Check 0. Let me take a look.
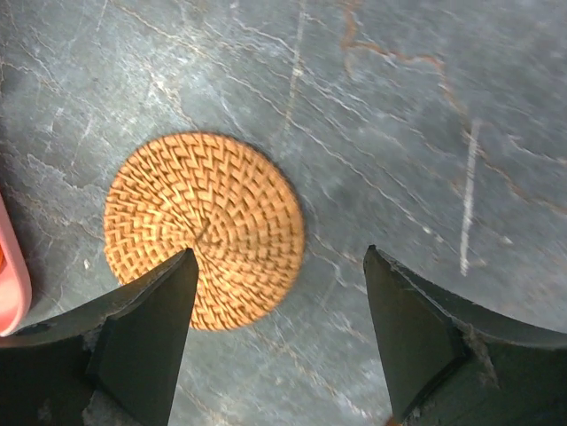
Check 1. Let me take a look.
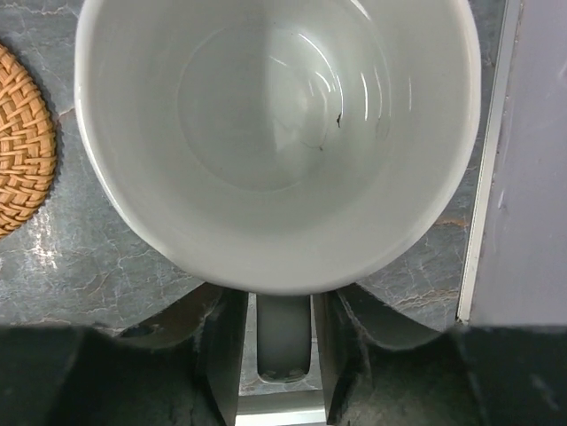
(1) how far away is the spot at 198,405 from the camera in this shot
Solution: That's 7 centimeters.
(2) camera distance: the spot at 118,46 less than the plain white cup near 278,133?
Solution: yes
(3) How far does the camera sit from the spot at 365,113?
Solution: I'd say 12 centimeters.
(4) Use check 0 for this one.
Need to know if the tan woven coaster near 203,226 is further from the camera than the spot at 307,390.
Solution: no
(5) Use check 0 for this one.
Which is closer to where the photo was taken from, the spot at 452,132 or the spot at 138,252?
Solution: The spot at 452,132.
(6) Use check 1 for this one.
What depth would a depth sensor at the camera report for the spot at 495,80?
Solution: It's 19 centimeters away.
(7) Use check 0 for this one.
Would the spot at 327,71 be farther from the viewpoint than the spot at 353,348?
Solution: no
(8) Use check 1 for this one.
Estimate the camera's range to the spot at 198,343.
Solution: The camera is 7 centimeters from the spot at 198,343.
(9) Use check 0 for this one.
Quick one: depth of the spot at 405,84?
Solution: It's roughly 16 centimeters from the lens.
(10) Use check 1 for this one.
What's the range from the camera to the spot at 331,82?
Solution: That's 12 centimeters.
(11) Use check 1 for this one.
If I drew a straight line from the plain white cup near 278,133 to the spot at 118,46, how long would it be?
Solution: Somewhere around 6 centimeters.
